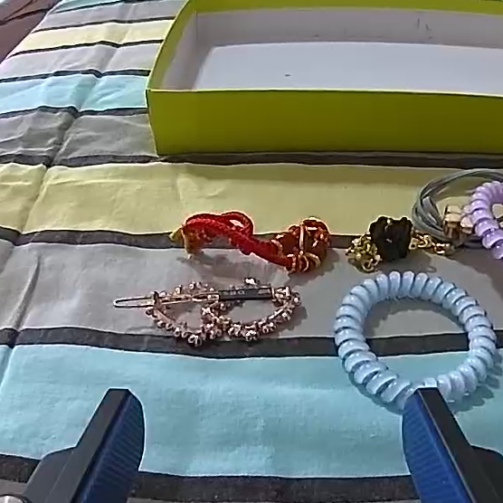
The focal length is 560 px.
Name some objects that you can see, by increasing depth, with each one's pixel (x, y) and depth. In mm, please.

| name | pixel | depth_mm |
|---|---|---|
| light blue coil hair tie | [362, 367] | 165 |
| beaded hair clip | [214, 304] | 191 |
| red braided bracelet | [303, 246] | 202 |

